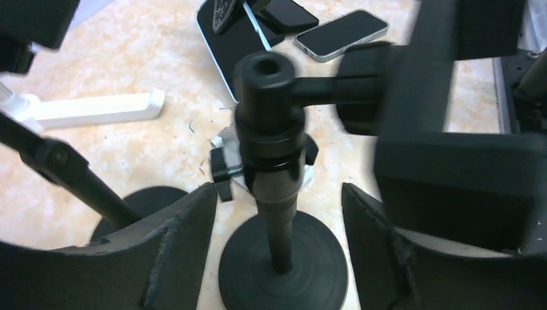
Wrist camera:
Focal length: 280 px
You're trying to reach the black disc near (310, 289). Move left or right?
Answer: Right for the black disc near (310, 289).
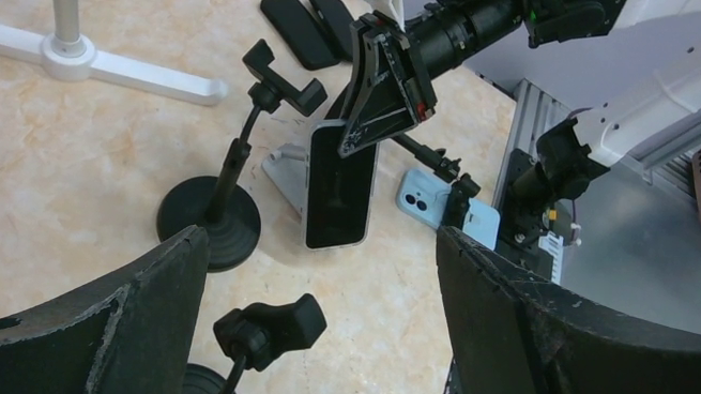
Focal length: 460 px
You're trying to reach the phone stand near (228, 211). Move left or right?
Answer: Left for the phone stand near (228, 211).
